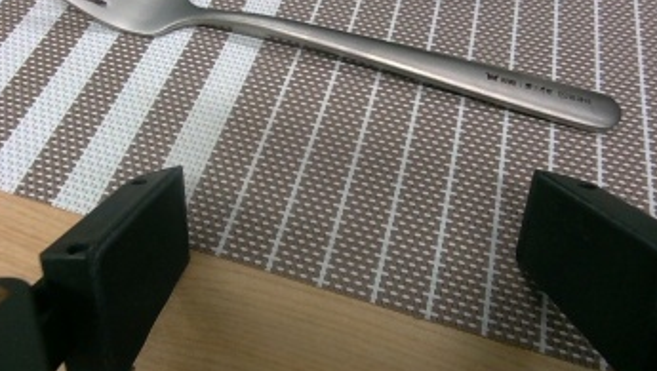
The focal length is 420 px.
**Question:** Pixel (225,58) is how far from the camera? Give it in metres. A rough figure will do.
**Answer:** Estimated at 0.13 metres.

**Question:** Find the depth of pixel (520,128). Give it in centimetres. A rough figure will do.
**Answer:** I'd say 12 centimetres.

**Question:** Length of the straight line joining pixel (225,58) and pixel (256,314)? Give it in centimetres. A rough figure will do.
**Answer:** About 8 centimetres, straight-line.

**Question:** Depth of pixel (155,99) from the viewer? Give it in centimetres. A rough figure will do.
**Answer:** I'd estimate 12 centimetres.

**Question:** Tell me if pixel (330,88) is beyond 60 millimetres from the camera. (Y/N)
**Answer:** Y

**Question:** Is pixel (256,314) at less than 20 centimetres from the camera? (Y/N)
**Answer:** Y

